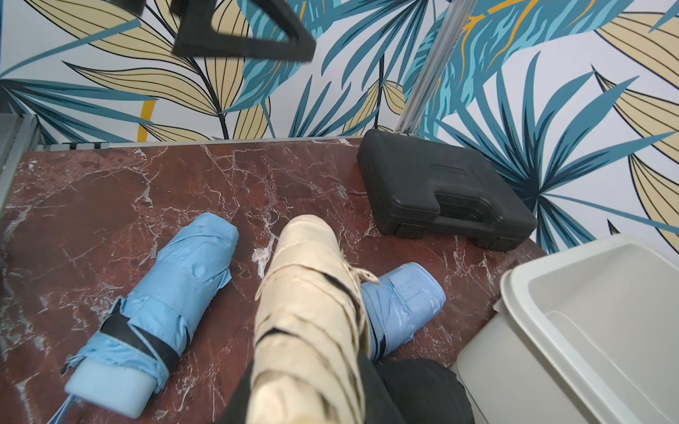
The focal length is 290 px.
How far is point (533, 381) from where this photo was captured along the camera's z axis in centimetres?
21.4

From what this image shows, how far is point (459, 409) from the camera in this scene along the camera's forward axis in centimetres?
25.1

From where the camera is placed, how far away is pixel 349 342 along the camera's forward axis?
7.8cm

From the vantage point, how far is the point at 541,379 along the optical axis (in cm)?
20.9

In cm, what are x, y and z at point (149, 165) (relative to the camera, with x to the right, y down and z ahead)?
(-27.0, -6.1, 38.3)

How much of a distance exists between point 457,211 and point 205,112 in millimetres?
454

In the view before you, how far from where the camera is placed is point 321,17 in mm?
491

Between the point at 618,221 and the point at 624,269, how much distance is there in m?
0.21

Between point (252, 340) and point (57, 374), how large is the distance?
15.0 cm

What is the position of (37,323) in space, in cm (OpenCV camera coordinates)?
(-25.6, 8.9, 22.4)

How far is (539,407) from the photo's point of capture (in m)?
0.21

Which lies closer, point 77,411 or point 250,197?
point 77,411

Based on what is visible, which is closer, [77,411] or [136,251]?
[77,411]

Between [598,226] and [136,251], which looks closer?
[136,251]

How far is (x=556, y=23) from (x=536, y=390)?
0.54 meters

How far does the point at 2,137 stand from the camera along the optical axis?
1.091 feet

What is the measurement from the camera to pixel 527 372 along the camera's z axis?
216mm

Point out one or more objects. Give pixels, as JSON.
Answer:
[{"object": "beige umbrella", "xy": [309, 302]}]
